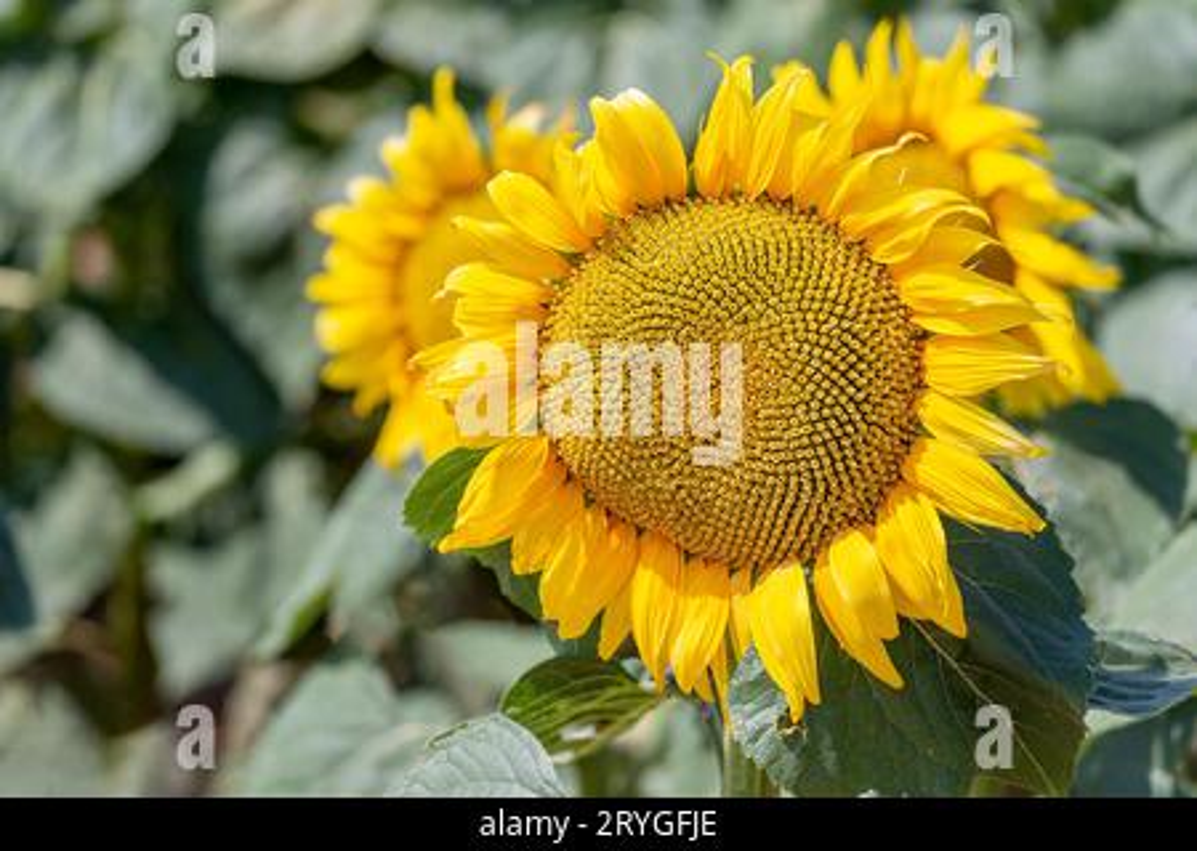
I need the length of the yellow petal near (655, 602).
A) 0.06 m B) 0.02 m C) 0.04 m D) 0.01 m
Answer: A) 0.06 m
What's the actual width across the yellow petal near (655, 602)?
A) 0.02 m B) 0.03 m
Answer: A) 0.02 m
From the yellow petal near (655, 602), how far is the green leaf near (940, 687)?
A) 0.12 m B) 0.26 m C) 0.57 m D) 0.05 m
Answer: A) 0.12 m
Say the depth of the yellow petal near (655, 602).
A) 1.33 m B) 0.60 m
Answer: A) 1.33 m
